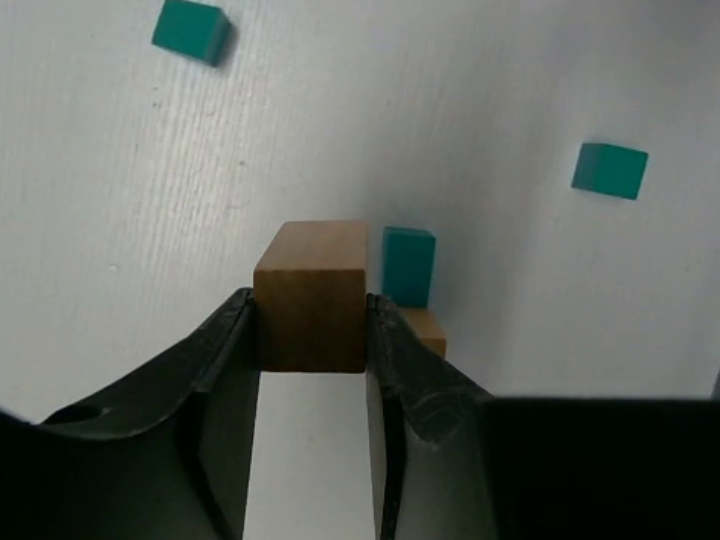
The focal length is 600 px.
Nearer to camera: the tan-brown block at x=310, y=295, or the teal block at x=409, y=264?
The tan-brown block is the nearer one.
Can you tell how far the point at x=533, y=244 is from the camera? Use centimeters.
It's roughly 33.4 centimeters from the lens.
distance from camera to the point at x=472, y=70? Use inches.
Depth: 12.3 inches.
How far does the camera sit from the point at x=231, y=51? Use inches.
Roughly 11.8 inches from the viewpoint.
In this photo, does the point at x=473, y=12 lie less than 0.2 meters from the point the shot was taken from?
No
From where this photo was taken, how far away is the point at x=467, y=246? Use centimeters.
About 33.1 centimeters.
